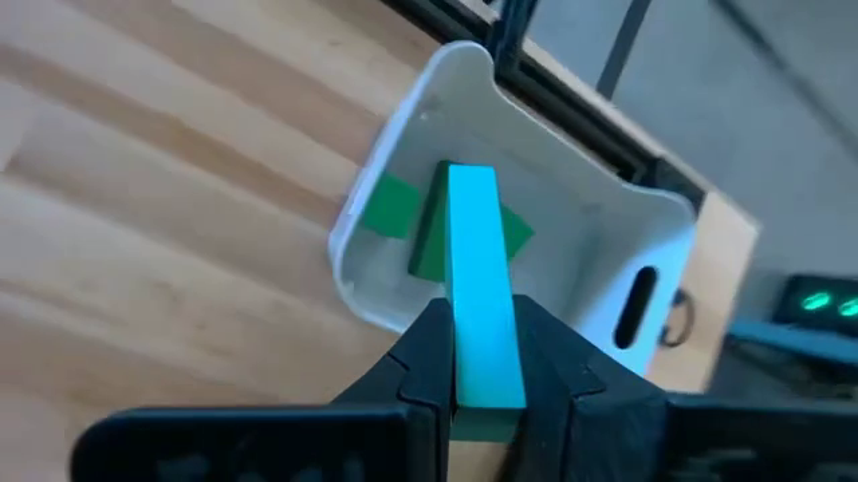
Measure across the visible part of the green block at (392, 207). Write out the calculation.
Physical size ~ 3.3 cm
Opposite edges: (379, 234), (405, 183)
Size in the image = sqrt((405 - 379)**2 + (234 - 183)**2) = 57 px
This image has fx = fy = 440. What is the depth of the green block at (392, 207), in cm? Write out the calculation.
Distance = focal length * physical size / size in the image = 440 * 3.3 / 57 = 25.5 cm
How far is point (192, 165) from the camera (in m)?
0.234
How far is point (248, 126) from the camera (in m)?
0.244
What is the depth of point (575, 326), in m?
0.316
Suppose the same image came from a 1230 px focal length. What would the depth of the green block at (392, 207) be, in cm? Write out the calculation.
Distance = focal length * physical size / size in the image = 1230 * 3.3 / 57 = 71.2 cm
